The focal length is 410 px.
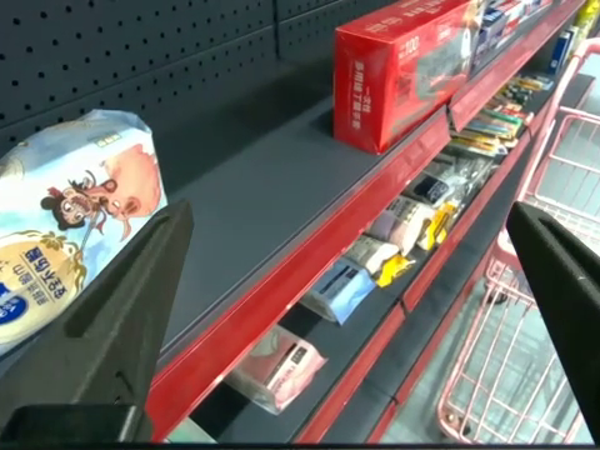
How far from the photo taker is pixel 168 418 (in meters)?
0.283

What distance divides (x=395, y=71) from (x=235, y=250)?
233mm

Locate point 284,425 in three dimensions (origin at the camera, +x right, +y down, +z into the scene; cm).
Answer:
(-2.6, 32.7, 66.3)

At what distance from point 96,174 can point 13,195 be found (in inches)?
1.93

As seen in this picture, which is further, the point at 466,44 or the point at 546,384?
the point at 546,384

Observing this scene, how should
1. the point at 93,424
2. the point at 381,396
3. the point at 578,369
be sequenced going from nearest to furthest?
the point at 93,424
the point at 578,369
the point at 381,396

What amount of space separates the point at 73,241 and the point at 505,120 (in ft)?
4.376

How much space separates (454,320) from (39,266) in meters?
1.305

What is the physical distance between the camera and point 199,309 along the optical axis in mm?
308

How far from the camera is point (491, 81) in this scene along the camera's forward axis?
2.119ft

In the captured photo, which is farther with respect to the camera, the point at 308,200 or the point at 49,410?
the point at 308,200

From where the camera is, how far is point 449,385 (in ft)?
3.523

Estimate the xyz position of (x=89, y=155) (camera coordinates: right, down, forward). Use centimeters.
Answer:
(-14.1, -4.6, 28.2)

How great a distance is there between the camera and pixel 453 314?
1.303 meters

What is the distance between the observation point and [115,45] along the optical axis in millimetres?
506

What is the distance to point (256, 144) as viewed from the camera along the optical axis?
0.490 meters

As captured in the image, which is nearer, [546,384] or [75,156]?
[75,156]

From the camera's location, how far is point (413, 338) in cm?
120.5

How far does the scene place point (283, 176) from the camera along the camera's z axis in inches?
17.01

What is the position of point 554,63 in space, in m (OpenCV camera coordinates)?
(0.958, -0.611, 1.501)

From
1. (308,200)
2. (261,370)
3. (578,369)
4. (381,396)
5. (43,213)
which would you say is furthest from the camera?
(381,396)

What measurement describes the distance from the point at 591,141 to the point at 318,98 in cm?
205.0

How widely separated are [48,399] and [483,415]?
3.821 ft
